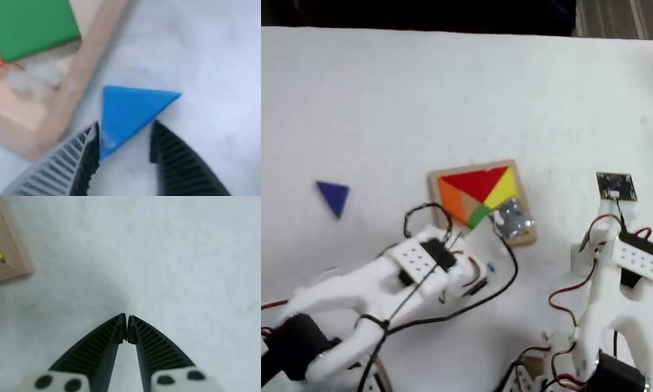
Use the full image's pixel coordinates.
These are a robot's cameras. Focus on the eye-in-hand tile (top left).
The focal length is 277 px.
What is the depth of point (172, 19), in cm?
12.2
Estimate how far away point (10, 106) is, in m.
0.130
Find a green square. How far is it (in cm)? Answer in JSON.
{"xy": [26, 5], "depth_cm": 11.9}
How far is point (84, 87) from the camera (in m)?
0.122
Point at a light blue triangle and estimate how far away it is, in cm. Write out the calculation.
Position in the image: (131, 111)
Edge pixels: (108, 85), (142, 128)
Size in the image = sqrt((142 - 108)^2 + (128 - 85)^2) = 55 px
Actual size: about 2.3 cm
Depth = focal length * actual size / size in the image = 277 * 2.3 / 55 = 11.6 cm
